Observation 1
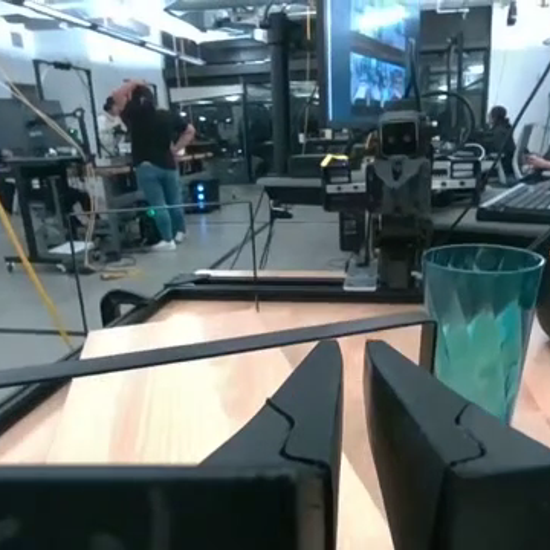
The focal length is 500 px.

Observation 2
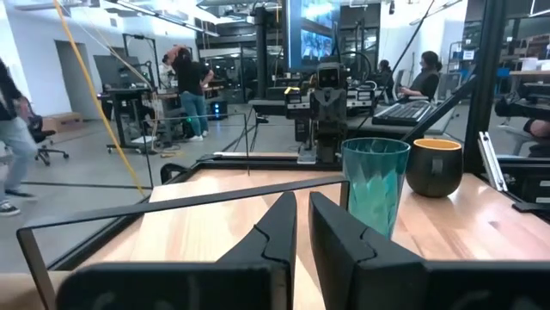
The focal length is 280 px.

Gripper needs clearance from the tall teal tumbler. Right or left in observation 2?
left
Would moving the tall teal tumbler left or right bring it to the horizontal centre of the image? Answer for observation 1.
left
